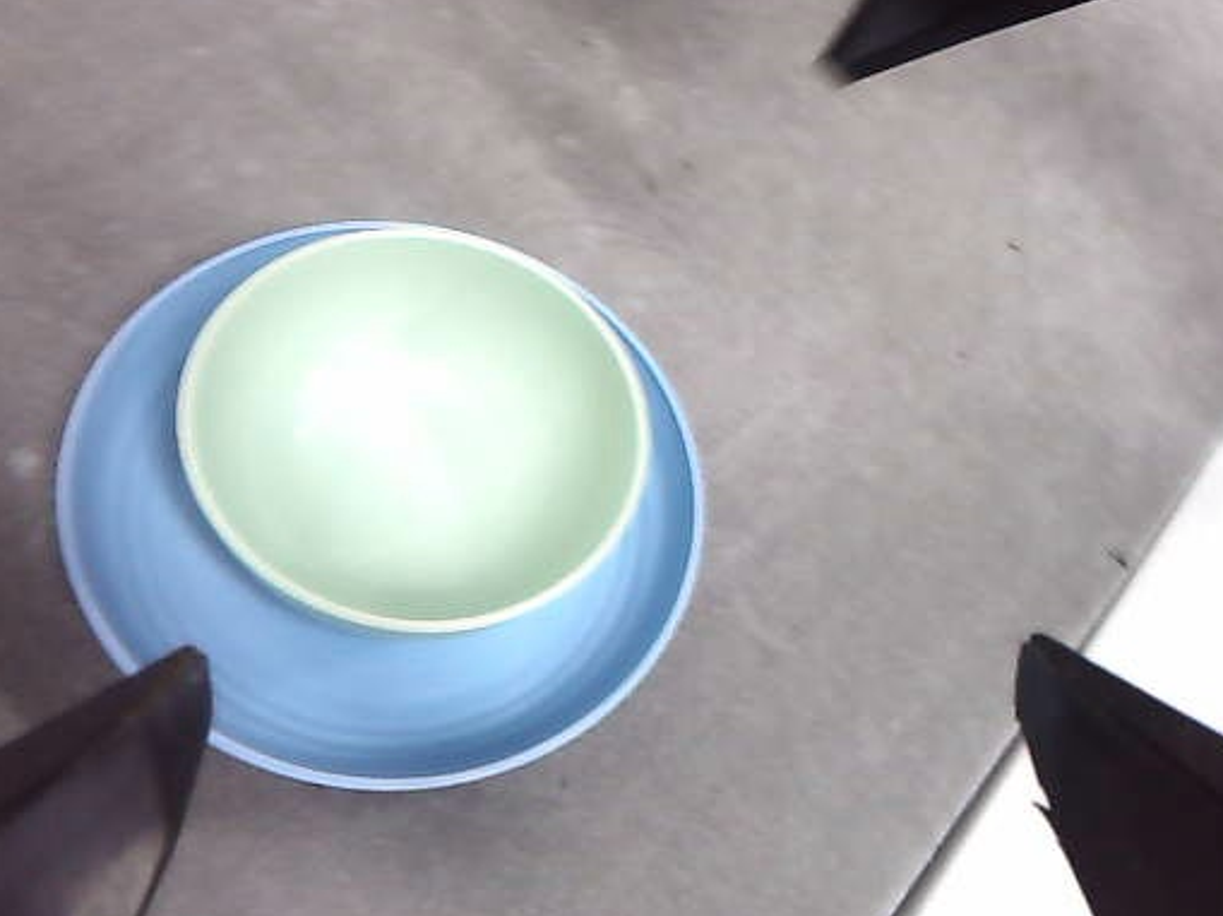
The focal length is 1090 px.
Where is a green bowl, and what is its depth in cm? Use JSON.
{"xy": [416, 414], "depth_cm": 38.3}
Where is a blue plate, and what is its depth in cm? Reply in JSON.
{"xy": [330, 703], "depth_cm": 32.6}
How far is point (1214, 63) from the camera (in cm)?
66.2
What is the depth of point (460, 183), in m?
0.452
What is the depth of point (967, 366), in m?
0.478
